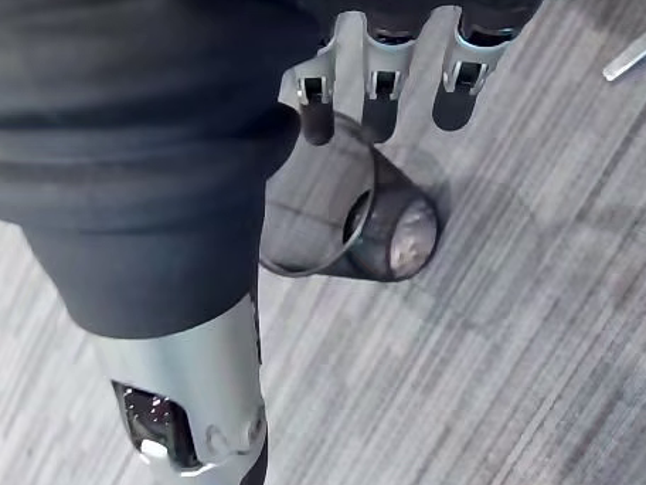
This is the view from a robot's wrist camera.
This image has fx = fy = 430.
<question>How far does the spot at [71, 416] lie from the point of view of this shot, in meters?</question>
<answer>Approximately 1.247m.</answer>
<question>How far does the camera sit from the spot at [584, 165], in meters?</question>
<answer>Approximately 0.633m.</answer>
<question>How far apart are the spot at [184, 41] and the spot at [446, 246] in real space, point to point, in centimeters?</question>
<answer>Approximately 72.5cm.</answer>
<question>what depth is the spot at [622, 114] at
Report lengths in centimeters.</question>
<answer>Approximately 61.5cm.</answer>
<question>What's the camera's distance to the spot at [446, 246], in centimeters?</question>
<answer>Approximately 72.9cm.</answer>
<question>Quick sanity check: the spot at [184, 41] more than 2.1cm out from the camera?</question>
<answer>Yes.</answer>
